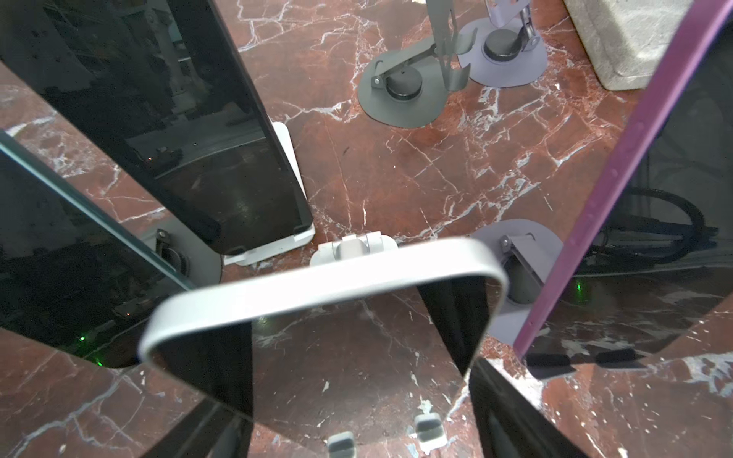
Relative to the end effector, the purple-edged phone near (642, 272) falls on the right.
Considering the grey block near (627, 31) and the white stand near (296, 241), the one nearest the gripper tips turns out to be the white stand.
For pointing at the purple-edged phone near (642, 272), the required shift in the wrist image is up.
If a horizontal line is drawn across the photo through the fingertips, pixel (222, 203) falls above it.
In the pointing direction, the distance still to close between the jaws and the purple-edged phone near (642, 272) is 10 millimetres.
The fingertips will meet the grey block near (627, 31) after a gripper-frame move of 209 millimetres right, 127 millimetres up and 186 millimetres forward.
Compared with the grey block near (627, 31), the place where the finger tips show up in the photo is lower.
